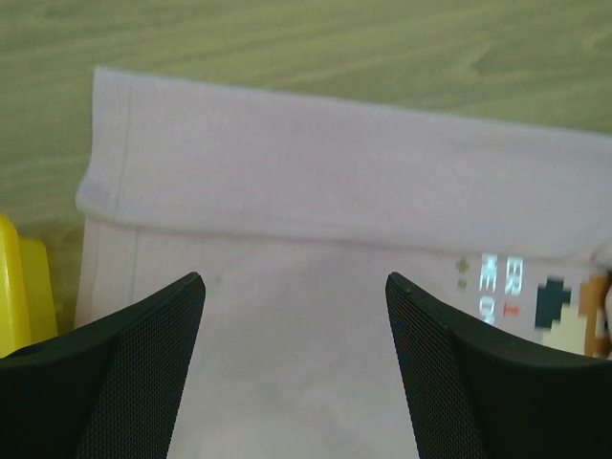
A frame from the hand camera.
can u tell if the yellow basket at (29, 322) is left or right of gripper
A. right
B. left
B. left
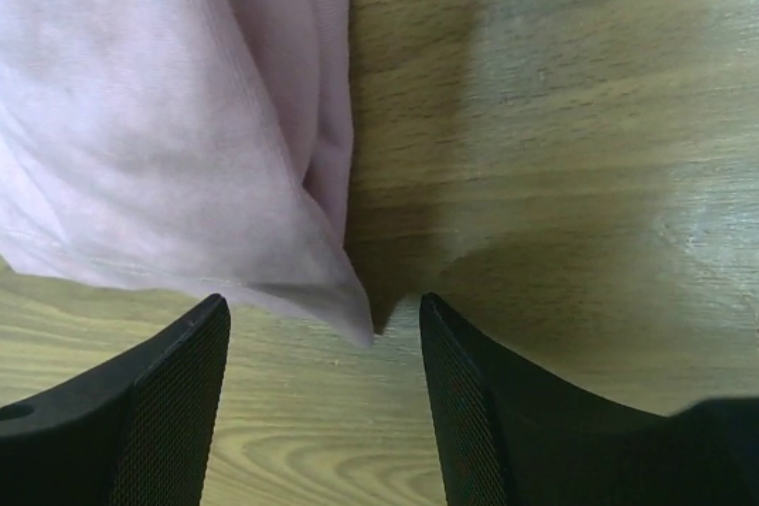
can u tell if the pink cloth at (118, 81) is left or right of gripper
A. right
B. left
B. left
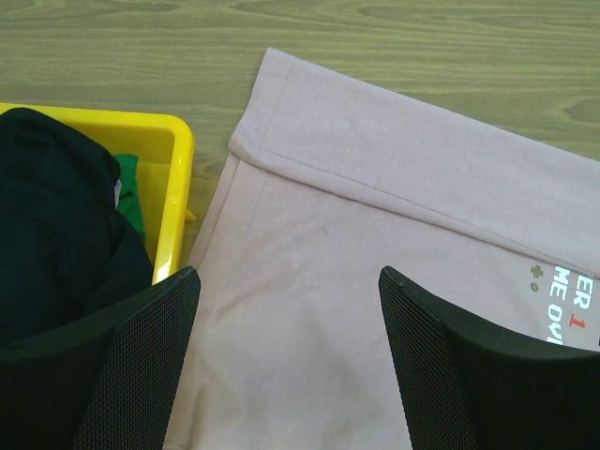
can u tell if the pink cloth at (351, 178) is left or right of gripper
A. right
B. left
A. right
